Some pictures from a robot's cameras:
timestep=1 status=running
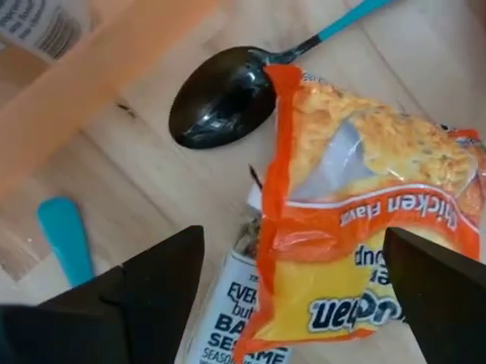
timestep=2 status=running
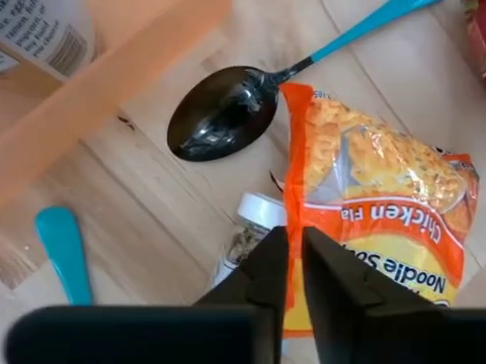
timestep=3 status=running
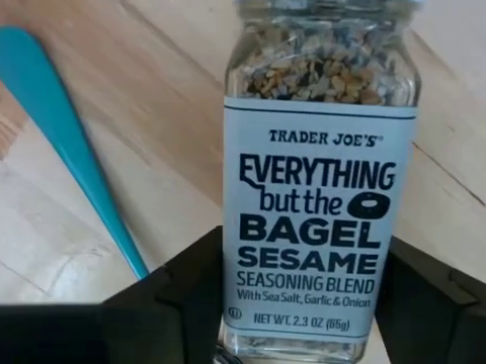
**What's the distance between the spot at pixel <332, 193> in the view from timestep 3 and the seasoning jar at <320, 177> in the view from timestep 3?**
The straight-line distance between the spot at pixel <332, 193> in the view from timestep 3 and the seasoning jar at <320, 177> in the view from timestep 3 is 0.5 centimetres.

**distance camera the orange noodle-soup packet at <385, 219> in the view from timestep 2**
The z-distance from the camera to the orange noodle-soup packet at <385, 219> in the view from timestep 2 is 14.1 centimetres.

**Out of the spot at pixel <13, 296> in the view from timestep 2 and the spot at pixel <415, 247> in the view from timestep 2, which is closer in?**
Comparing how far the spot at pixel <13, 296> in the view from timestep 2 and the spot at pixel <415, 247> in the view from timestep 2 are from the camera, the nearer is the spot at pixel <415, 247> in the view from timestep 2.

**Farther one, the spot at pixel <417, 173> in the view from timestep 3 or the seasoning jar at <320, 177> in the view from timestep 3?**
Checking the spot at pixel <417, 173> in the view from timestep 3 against the seasoning jar at <320, 177> in the view from timestep 3, the farther from the camera turns out to be the spot at pixel <417, 173> in the view from timestep 3.

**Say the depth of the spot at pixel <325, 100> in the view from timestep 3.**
The estimated depth of the spot at pixel <325, 100> in the view from timestep 3 from the camera is 6.8 centimetres.

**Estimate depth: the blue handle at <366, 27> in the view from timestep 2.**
Along the camera's viewing axis, the blue handle at <366, 27> in the view from timestep 2 is 18.8 centimetres out.

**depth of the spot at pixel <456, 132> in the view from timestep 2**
In camera coordinates, the spot at pixel <456, 132> in the view from timestep 2 has a depth of 20.6 centimetres.

